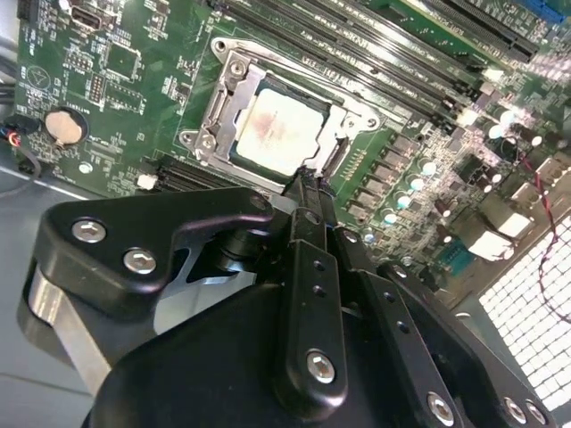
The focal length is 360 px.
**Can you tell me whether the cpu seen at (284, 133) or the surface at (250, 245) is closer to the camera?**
surface at (250, 245)

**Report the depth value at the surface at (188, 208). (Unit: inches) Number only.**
3.6

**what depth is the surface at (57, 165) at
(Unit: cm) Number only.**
22.0

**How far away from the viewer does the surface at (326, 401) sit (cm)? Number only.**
5.8

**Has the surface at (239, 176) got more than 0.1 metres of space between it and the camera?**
Yep.

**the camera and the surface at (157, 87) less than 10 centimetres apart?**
Nope.

